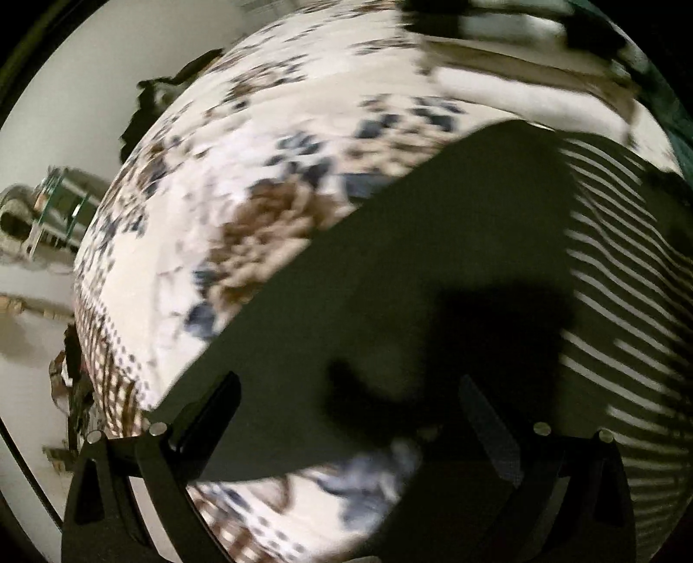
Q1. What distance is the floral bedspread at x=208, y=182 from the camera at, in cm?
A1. 28.0

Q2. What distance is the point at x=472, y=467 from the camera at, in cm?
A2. 14.0

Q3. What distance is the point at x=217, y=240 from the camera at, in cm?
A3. 24.9

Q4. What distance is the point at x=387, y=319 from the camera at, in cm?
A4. 17.9

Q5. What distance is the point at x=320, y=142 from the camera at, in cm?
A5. 24.8

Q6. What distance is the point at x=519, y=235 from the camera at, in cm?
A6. 16.5

